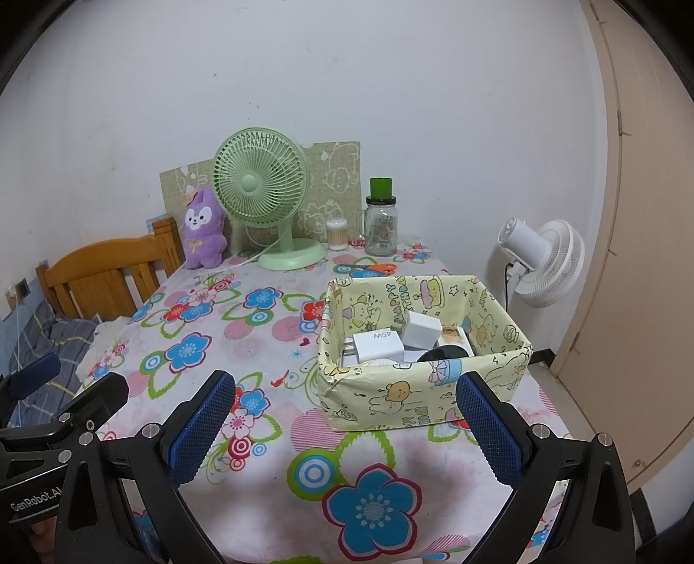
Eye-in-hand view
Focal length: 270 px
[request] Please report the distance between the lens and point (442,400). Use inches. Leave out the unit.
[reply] 8.4
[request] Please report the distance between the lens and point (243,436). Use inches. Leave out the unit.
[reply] 9.7
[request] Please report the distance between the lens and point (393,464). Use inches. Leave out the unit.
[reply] 8.5
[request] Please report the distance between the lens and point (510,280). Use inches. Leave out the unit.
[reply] 27.1
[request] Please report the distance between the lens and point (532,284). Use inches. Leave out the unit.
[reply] 24.9
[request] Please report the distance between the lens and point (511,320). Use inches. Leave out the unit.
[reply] 9.3
